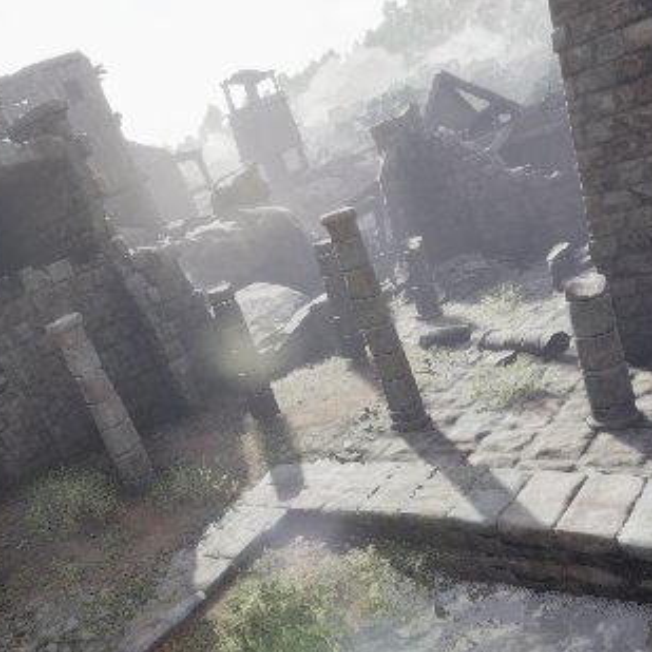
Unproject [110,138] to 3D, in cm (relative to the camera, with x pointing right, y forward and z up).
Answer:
(-1017, 3269, 855)

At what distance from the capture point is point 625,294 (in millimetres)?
11887

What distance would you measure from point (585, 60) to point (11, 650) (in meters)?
11.7

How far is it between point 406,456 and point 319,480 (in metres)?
1.60

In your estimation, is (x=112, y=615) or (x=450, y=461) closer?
(x=112, y=615)

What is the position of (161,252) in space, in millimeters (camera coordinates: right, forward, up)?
(-3827, 15772, 1611)

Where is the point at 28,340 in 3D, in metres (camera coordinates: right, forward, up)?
(-5.93, 13.12, -0.33)

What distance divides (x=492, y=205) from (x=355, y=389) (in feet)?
35.9

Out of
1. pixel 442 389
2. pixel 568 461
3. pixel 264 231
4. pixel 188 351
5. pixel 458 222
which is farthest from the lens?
pixel 264 231

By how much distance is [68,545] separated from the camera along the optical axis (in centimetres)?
1044

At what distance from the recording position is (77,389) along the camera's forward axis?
1377 centimetres

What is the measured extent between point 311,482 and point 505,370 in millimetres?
5015

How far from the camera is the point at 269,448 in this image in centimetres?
1230

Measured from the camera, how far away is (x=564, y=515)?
24.9 ft

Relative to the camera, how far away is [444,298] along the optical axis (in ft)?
68.4

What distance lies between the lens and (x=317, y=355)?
767 inches

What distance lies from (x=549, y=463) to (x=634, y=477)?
1.62 meters

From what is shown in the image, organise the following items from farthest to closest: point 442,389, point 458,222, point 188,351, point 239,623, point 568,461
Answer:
point 458,222
point 188,351
point 442,389
point 568,461
point 239,623

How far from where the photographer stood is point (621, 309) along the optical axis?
1204 centimetres

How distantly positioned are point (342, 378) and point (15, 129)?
906cm

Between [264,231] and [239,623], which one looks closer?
[239,623]

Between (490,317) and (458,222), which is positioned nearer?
(490,317)

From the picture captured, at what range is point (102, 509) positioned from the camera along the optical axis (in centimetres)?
1093
